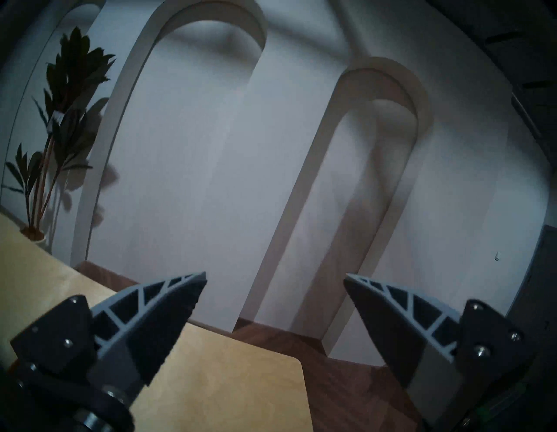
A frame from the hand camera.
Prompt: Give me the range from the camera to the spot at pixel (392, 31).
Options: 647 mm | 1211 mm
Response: 1211 mm

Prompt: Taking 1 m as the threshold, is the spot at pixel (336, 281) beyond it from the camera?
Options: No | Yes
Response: Yes

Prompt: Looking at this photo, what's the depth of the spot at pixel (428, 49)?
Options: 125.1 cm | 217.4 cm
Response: 125.1 cm

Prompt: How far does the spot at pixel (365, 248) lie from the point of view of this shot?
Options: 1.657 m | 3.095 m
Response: 1.657 m

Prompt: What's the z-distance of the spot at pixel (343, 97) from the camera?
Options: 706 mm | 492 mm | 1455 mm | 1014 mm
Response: 1455 mm

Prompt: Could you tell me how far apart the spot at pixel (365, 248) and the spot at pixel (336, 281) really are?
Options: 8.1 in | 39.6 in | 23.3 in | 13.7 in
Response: 13.7 in

